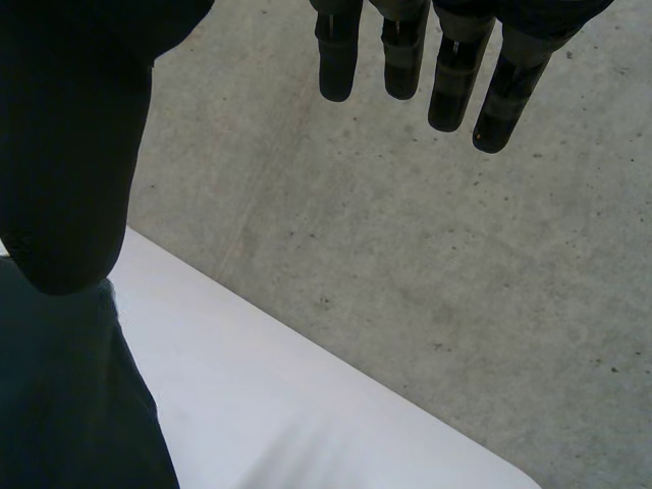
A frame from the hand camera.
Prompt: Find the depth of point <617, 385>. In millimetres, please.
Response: 594

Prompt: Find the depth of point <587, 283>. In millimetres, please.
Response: 599

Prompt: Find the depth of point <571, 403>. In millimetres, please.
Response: 612

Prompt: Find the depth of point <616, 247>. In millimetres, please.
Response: 587

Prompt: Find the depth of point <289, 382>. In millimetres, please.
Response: 549

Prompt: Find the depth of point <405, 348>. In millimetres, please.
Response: 680

